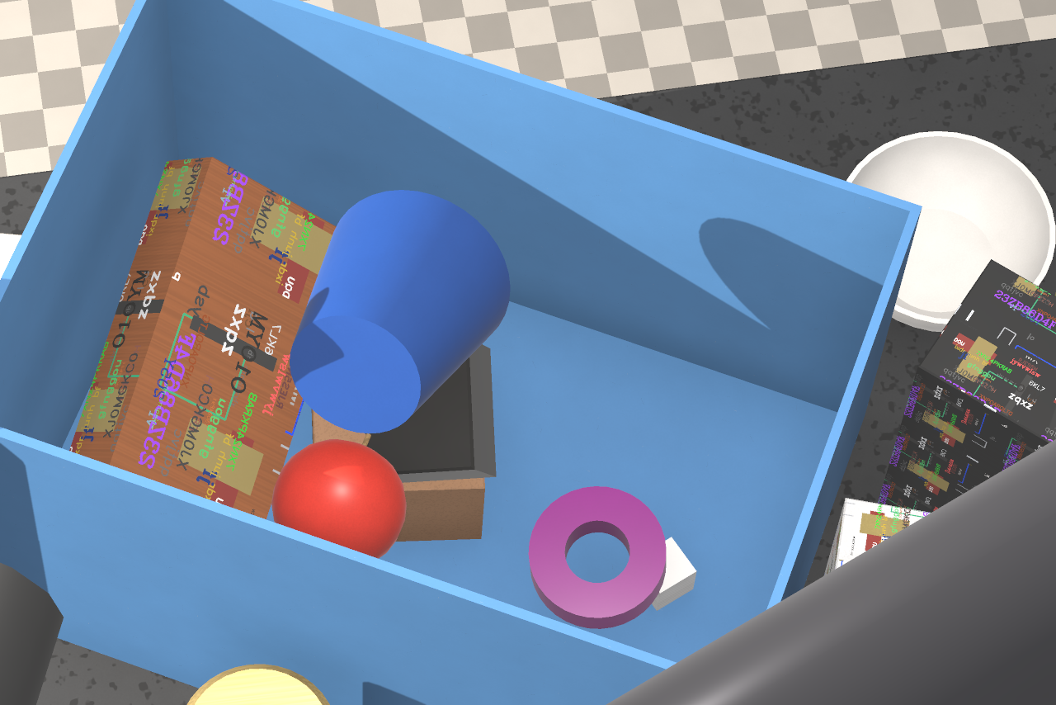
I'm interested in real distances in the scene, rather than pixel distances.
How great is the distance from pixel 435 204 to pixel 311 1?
1.223 meters

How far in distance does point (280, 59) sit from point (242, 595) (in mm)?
270

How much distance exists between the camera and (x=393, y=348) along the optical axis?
168.4cm

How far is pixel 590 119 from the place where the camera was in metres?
1.778

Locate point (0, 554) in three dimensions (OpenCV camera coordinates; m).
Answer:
(-0.251, 0.096, 1.801)

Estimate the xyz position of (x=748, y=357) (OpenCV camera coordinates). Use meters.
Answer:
(0.112, 0.002, 1.925)

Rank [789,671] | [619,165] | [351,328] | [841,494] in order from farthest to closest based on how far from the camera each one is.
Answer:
1. [841,494]
2. [619,165]
3. [351,328]
4. [789,671]

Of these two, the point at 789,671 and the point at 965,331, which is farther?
the point at 965,331

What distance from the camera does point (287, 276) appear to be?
6.086ft

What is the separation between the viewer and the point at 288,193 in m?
1.948

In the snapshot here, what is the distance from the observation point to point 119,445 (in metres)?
1.787

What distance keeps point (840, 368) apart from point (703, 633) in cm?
15.0

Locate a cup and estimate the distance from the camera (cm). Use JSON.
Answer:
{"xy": [396, 309], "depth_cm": 168.9}

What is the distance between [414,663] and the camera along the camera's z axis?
173.6 centimetres

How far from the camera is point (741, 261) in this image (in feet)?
6.049

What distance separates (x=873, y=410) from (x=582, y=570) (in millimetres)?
177

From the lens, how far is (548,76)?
291.7 cm

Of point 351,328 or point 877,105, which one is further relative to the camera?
point 877,105
